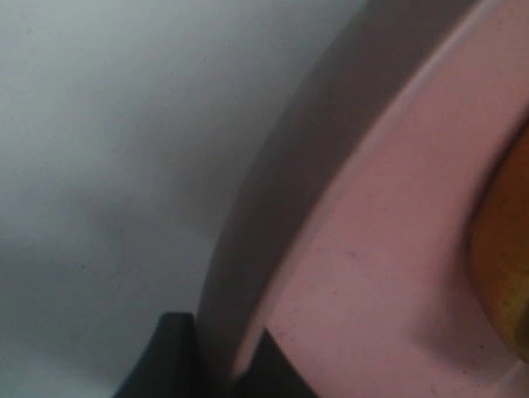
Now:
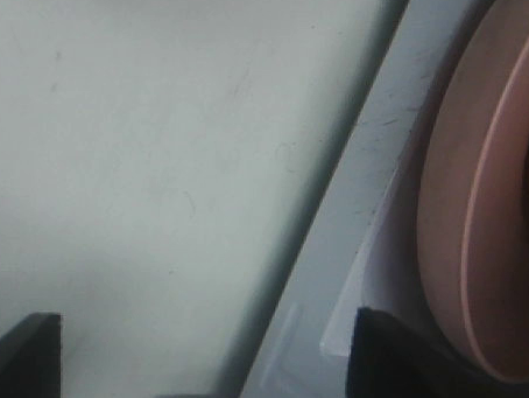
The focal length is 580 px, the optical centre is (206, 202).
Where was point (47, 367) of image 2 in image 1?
on the gripper
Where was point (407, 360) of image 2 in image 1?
on the gripper
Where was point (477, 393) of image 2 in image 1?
on the gripper
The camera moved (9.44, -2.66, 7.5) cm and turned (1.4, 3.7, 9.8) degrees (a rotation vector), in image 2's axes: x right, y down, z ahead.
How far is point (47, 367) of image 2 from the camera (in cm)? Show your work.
Same point in image 1: it moves with the camera, so can't triangulate
Estimated depth ≈ 10.8 cm
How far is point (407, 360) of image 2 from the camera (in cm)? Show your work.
Same point in image 1: it moves with the camera, so can't triangulate
Estimated depth ≈ 9.5 cm
